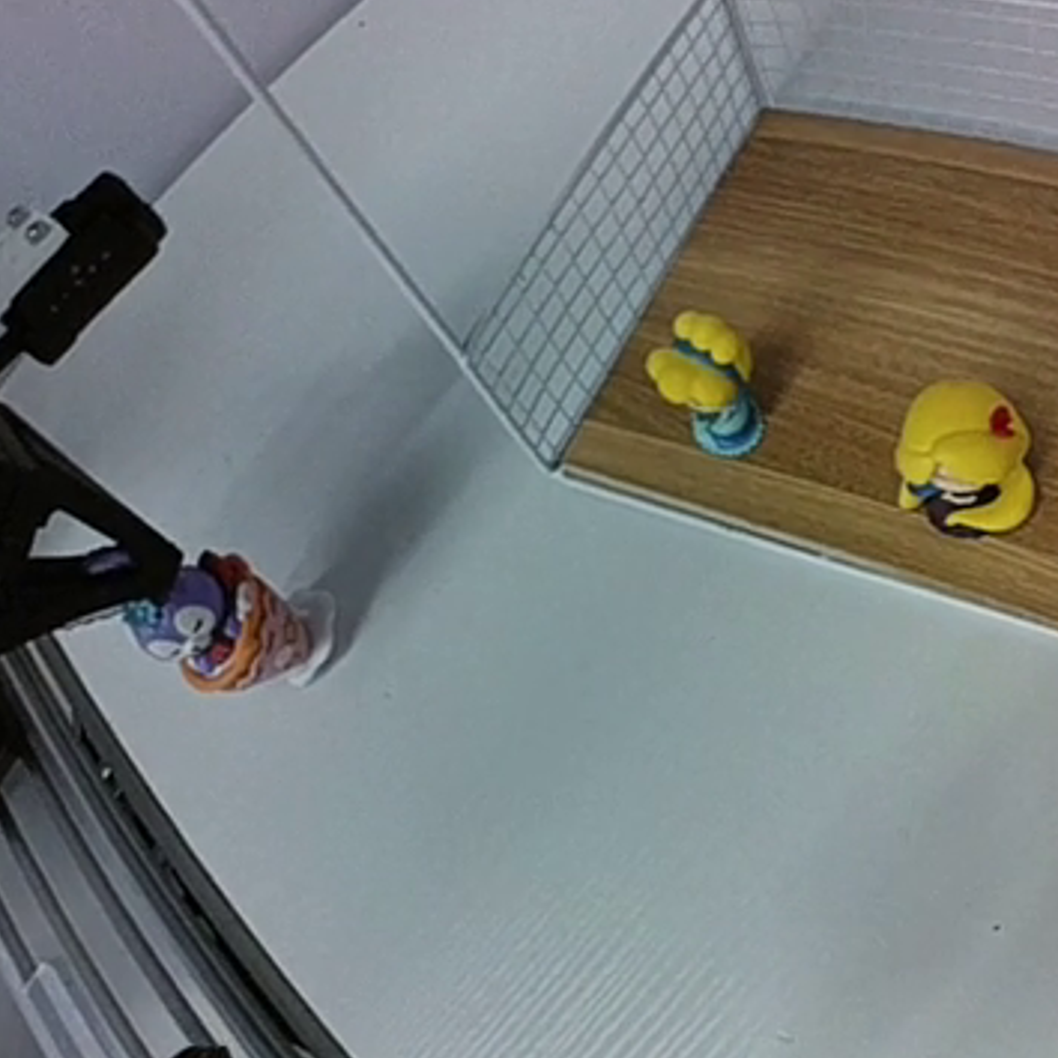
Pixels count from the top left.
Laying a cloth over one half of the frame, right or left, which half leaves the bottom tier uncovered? left
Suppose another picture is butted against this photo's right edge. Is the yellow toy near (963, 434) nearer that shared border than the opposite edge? yes
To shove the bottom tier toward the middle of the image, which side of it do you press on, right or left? right
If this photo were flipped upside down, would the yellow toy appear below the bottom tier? no
